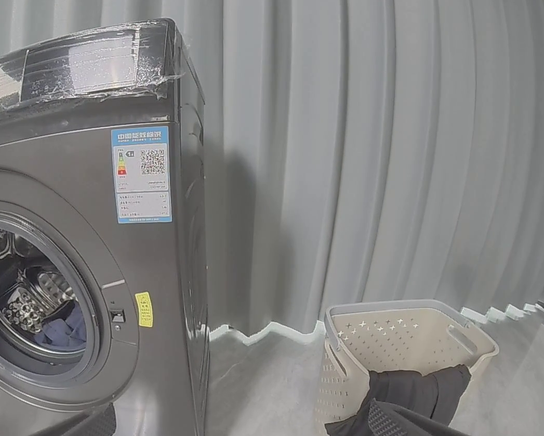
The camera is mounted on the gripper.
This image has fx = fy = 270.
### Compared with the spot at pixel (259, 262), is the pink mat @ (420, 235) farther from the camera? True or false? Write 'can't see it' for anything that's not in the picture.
can't see it

### Find the open washing machine and give the pixel. Write 'can't see it' for anything that's not in the picture.
(50, 216)

